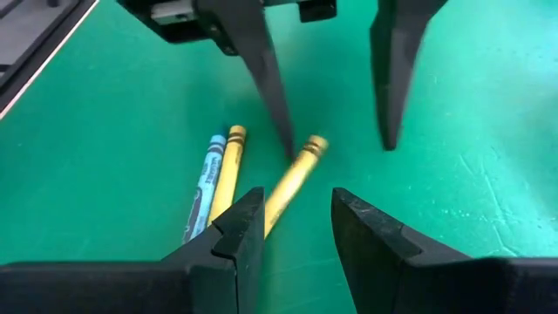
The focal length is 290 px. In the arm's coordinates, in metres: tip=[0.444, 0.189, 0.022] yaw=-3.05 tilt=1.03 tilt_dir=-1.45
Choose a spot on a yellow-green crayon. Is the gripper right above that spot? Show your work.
Yellow-green crayon: at (297, 174)
Going straight down, the gripper lands at: (303, 227)
Gap right in the picture: about -0.002 m
Gap up in the picture: about 0.024 m
Picture right, in the arm's axes = (cos(yaw), sin(yaw)) = (cos(-3.05), sin(-3.05)) = (-0.996, -0.091)
Picture up, in the arm's axes = (-sin(yaw), cos(yaw)) = (0.091, -0.996)
Move = gap right * picture right + gap up * picture up = -0.002 * (-0.996, -0.091) + 0.024 * (0.091, -0.996) = (0.004, -0.024) m
New position = tip + move = (0.444, 0.189) + (0.004, -0.024) = (0.448, 0.165) m
Length of the move = sqrt(0.004^2 + (-0.024)^2) = 0.024 m
Lined up (within 0.02 m)? 0.024 >= 0.02, so no
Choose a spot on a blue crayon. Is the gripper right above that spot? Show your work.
Blue crayon: at (212, 166)
Going straight down, the gripper lands at: (303, 227)
Gap right in the picture: about -0.042 m
Gap up in the picture: about 0.027 m
Picture right, in the arm's axes = (cos(yaw), sin(yaw)) = (cos(-3.05), sin(-3.05)) = (-0.996, -0.091)
Picture up, in the arm's axes = (-sin(yaw), cos(yaw)) = (0.091, -0.996)
Move = gap right * picture right + gap up * picture up = -0.042 * (-0.996, -0.091) + 0.027 * (0.091, -0.996) = (0.044, -0.023) m
New position = tip + move = (0.444, 0.189) + (0.044, -0.023) = (0.488, 0.166) m
Length of the move = sqrt(0.044^2 + (-0.023)^2) = 0.050 m
Lined up (within 0.02 m)? 0.050 >= 0.02, so no
